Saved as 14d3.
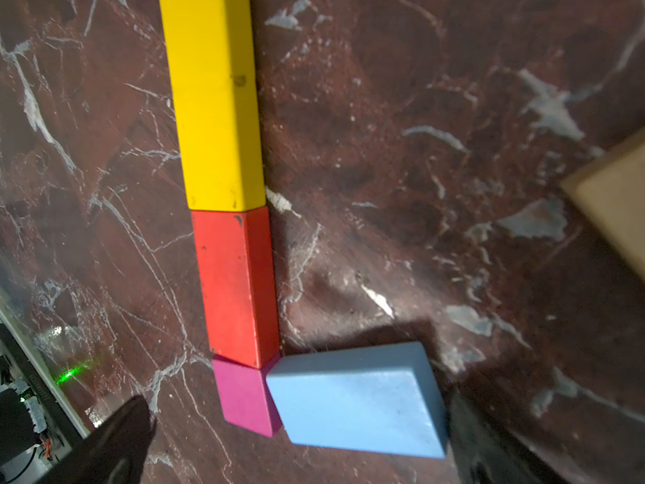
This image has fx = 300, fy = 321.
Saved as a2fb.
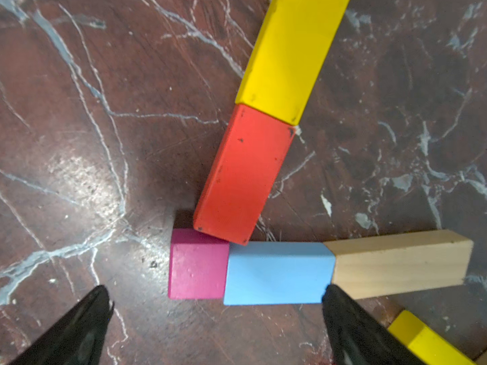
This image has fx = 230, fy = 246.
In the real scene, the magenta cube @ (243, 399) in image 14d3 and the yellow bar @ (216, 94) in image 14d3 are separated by 4.5 in, point to point.
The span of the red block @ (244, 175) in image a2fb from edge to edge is 1.2 in.
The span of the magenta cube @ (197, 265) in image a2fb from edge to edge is 1.2 in.
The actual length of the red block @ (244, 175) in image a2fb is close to 2.4 in.
